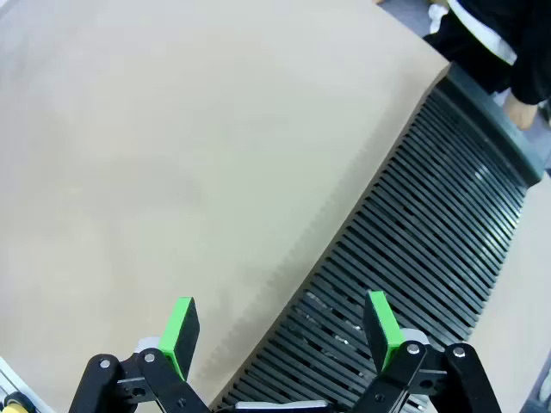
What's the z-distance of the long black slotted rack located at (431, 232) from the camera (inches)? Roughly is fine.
10 in
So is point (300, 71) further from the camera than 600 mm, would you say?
No
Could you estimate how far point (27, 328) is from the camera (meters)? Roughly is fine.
0.21 m
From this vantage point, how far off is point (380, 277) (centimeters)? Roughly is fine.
24 cm
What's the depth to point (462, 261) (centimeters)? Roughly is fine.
25 cm
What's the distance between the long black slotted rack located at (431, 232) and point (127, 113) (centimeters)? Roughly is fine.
30 cm
